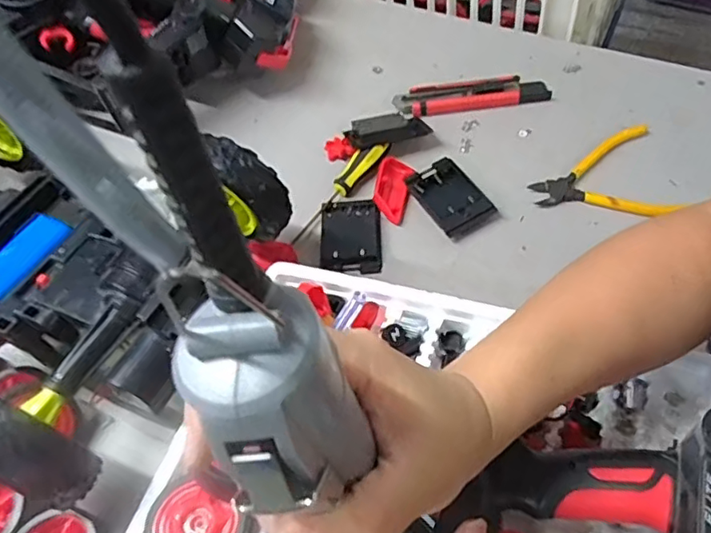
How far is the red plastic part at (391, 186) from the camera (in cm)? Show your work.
Edge pixels: (399, 160), (386, 218)
True span ≈ 5.6 cm
Span in pixels = √((399 − 386)² + (218 − 160)²) = 59 px
Focal length ≈ 570 px
Distance from the camera = focal length × true span ÷ span in pixels = 570 × 5.6 ÷ 59 = 54.1 cm
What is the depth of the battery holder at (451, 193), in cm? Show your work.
Edge pixels: (426, 169), (476, 227)
True span ≈ 7.2 cm
Span in pixels = √((476 − 426)² + (227 − 169)²) = 77 px
Distance from the camera = focal length × true span ÷ span in pixels = 570 × 7.2 ÷ 77 = 53.3 cm
